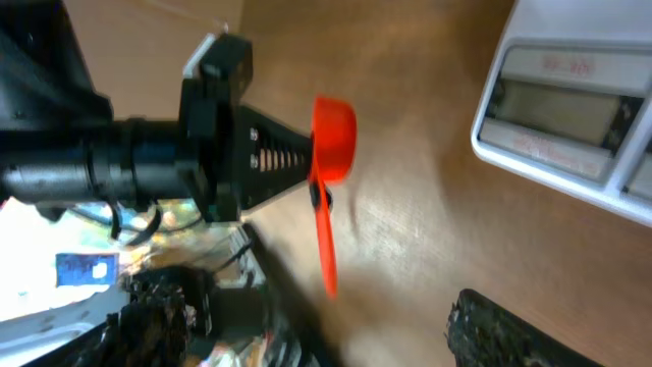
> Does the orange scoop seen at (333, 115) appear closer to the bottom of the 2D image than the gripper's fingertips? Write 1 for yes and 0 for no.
0
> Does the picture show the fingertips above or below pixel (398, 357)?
above
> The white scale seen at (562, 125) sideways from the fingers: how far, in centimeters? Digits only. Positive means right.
11.2
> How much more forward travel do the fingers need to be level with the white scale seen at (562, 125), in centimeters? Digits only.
8.0
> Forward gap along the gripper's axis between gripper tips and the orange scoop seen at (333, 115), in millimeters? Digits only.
138
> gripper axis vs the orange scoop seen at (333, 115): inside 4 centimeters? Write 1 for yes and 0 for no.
1
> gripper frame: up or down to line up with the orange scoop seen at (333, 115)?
up
